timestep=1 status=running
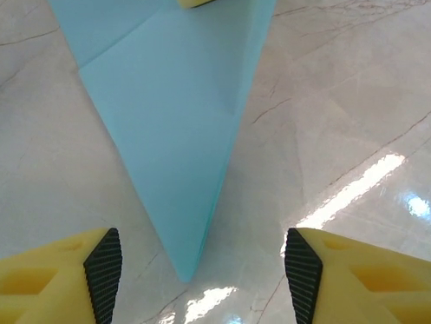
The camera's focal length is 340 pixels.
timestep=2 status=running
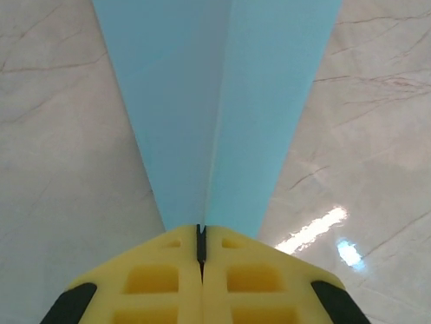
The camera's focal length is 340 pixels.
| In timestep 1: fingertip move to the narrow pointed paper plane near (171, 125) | Left by 0.012 metres; up by 0.011 metres; forward by 0.051 metres |
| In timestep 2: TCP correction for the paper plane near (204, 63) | Right by 0.001 metres; up by 0.034 metres |
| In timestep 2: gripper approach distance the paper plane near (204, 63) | 0.056 metres |
